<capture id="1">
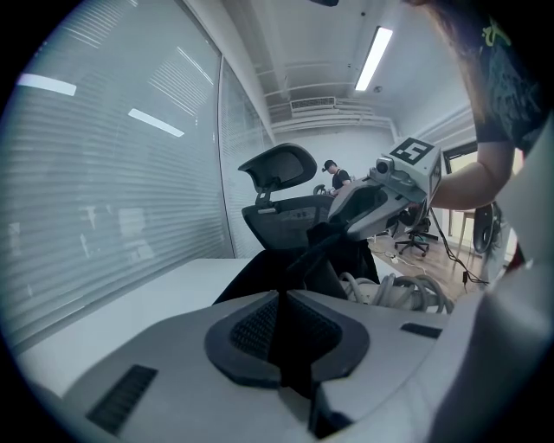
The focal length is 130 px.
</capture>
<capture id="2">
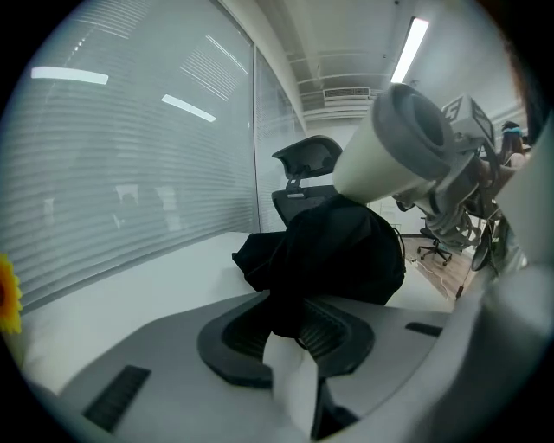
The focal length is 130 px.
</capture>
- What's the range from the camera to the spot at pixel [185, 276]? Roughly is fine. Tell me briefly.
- Around 8 inches.
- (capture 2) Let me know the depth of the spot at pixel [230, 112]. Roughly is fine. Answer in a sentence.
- It's 21 inches away.
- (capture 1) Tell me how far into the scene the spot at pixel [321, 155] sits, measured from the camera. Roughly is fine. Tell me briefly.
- 110 inches, roughly.
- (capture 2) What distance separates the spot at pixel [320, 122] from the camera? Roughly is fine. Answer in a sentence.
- It's about 102 inches away.
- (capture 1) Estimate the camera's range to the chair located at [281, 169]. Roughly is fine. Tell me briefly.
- 19 inches or so.
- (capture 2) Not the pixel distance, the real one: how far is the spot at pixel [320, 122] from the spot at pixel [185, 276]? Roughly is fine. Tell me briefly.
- roughly 144 inches
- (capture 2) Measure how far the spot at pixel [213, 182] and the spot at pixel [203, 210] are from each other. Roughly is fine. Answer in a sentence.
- My estimate is 5 inches.
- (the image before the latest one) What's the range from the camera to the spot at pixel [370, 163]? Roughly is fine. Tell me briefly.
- 103 inches from the camera.
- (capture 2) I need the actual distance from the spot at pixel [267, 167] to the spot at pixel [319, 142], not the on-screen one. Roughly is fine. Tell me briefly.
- Close to 23 inches.
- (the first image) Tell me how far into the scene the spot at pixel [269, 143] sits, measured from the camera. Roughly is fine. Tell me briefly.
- Approximately 90 inches.
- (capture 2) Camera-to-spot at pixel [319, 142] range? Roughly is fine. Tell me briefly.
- About 17 inches from the camera.
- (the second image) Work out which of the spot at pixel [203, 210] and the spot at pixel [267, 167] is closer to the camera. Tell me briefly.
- Closer: the spot at pixel [203, 210]
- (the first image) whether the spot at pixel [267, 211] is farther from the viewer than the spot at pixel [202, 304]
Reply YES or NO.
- YES.
